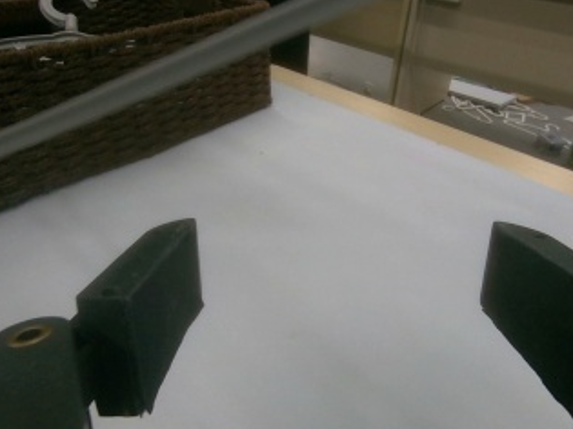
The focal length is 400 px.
**Can you estimate how far the surface at x=570, y=380 is from the surface at x=426, y=275?**
About 22.5 cm.

**What's the difference between how far the surface at x=119, y=151 is and how far the surface at x=570, y=380 is from the camera?**
About 32.5 cm.

**I'd like to know how much farther the surface at x=506, y=44 is than the surface at x=426, y=275 from where the camera is.**
About 114.0 cm.

**Length of the straight line joining the surface at x=506, y=44 and the surface at x=180, y=386?**
About 166.3 cm.

**What's the camera depth reading for the surface at x=559, y=220?**
About 34.0 cm.

**What depth would a depth sensor at the camera report for the surface at x=537, y=293?**
About 8.1 cm.

